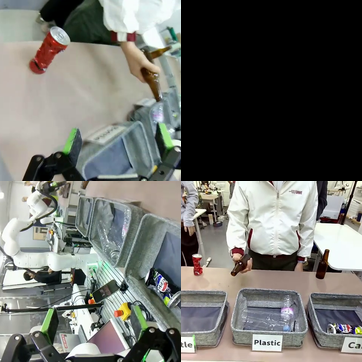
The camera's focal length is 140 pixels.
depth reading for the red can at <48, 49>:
27.6 centimetres.
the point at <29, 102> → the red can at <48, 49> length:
13.4 centimetres.
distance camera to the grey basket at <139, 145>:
44.9 centimetres.
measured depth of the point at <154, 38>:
123.4 centimetres.
